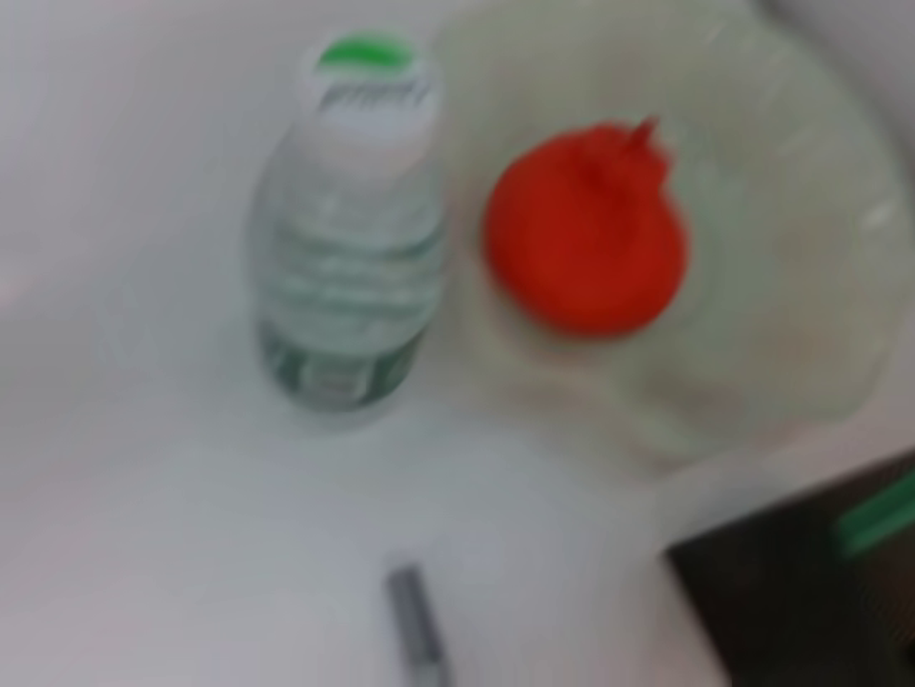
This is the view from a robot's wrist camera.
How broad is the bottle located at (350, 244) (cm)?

5.5 cm

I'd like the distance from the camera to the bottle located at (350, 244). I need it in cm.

22.2 cm

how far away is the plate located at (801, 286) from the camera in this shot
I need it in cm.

38.0 cm

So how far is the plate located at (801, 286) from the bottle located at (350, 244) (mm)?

236 mm

